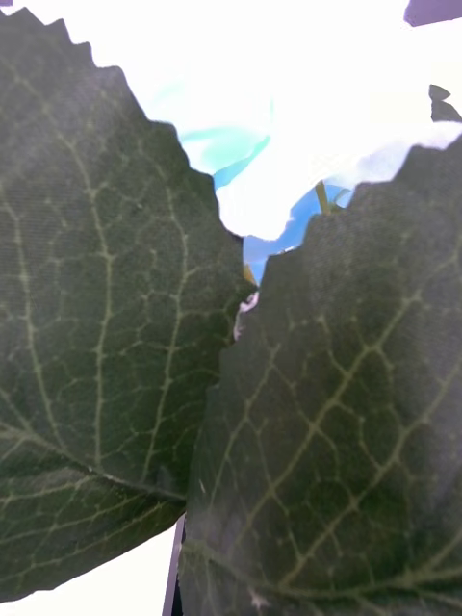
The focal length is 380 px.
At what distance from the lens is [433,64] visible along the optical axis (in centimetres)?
43.0
